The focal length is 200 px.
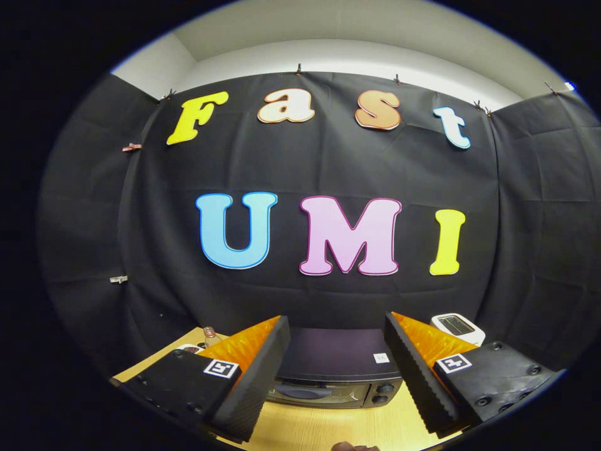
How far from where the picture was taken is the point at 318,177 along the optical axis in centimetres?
70.2

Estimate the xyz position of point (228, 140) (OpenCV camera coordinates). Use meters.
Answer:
(-0.313, -0.398, 0.748)

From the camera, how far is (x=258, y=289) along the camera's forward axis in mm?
721

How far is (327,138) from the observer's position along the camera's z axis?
69.7cm

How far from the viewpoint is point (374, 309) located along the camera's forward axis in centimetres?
67.0

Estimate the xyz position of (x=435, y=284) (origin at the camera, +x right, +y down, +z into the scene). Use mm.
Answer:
(516, 262, 641)

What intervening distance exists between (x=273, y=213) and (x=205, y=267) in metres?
0.378

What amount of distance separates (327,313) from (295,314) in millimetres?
123

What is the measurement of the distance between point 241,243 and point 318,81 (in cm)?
86.8

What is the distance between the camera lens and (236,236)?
0.734 m

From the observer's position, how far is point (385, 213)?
667 mm

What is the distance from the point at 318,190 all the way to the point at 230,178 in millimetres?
344

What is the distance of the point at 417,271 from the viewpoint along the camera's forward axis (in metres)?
0.652

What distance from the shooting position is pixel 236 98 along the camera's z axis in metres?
0.755

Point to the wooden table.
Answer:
(331, 429)
